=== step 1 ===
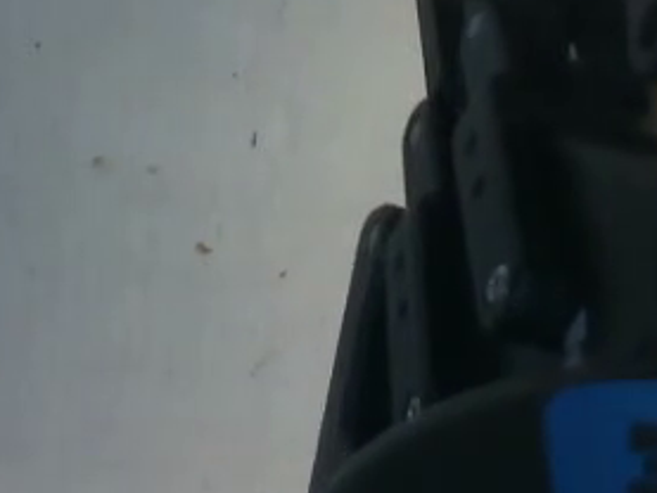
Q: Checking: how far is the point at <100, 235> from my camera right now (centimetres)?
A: 43.8 centimetres
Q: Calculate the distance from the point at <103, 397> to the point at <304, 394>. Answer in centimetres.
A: 6.6 centimetres
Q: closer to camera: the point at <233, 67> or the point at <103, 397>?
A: The point at <233, 67>
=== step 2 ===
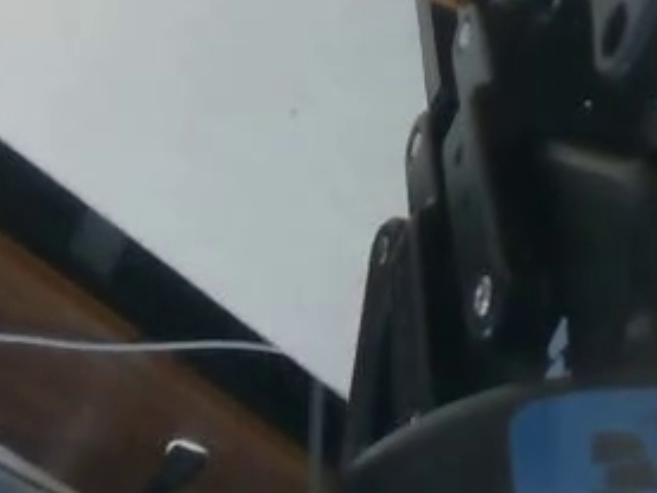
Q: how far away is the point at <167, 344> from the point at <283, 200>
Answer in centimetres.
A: 33.6 centimetres
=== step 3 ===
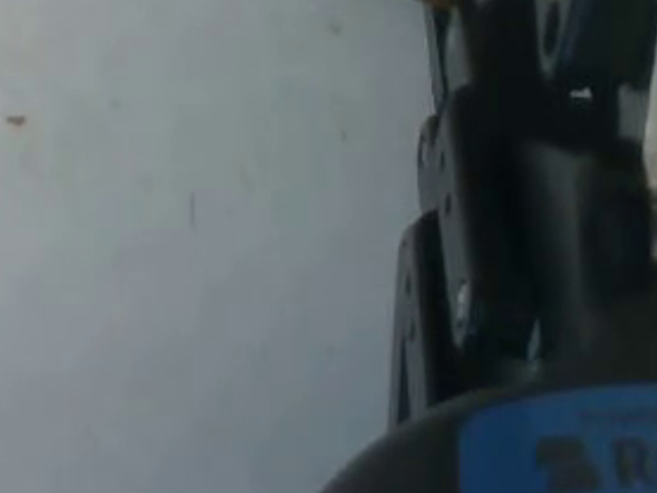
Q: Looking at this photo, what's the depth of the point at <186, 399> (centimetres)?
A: 41.2 centimetres
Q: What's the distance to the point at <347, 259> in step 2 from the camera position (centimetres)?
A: 58.5 centimetres
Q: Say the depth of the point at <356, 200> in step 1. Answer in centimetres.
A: 43.5 centimetres
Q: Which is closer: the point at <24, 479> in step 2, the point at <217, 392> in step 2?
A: The point at <217, 392> in step 2
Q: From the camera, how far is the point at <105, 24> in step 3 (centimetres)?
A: 32.6 centimetres
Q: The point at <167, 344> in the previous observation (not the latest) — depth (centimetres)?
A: 87.3 centimetres
